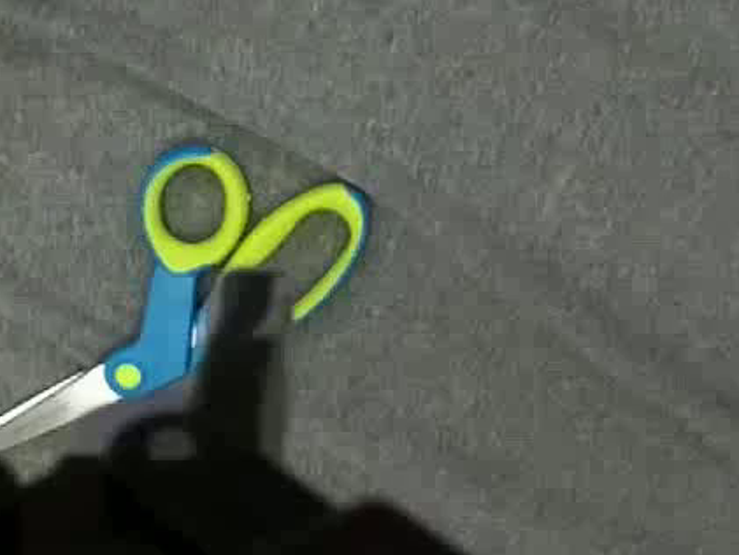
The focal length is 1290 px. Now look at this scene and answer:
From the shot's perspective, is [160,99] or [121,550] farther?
[160,99]

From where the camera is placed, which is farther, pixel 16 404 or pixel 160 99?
pixel 16 404

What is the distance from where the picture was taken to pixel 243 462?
115 millimetres

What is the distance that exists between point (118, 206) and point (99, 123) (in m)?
0.034

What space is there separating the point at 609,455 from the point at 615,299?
69 millimetres

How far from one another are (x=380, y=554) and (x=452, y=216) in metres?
0.410

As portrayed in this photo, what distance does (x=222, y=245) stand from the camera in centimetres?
50.2

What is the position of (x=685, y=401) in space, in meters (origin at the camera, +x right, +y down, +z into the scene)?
(0.128, 0.050, 0.524)

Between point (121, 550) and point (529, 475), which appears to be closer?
point (121, 550)

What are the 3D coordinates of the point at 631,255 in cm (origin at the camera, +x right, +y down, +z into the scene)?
(10.3, -0.9, 50.3)

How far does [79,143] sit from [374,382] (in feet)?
0.494

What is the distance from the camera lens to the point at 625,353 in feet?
1.698

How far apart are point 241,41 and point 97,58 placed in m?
0.055

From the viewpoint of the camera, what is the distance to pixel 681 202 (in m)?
0.495

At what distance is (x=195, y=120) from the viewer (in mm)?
491

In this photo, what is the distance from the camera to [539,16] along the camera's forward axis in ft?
1.546

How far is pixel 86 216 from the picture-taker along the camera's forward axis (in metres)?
0.506

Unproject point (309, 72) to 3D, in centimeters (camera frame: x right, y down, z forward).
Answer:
(-2.2, -7.7, 48.2)

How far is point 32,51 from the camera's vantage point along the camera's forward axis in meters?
0.483

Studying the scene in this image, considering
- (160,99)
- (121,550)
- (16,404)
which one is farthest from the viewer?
(16,404)

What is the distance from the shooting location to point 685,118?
483 mm

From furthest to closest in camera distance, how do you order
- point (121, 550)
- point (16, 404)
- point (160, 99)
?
point (16, 404)
point (160, 99)
point (121, 550)

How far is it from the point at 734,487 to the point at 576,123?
6.71 inches
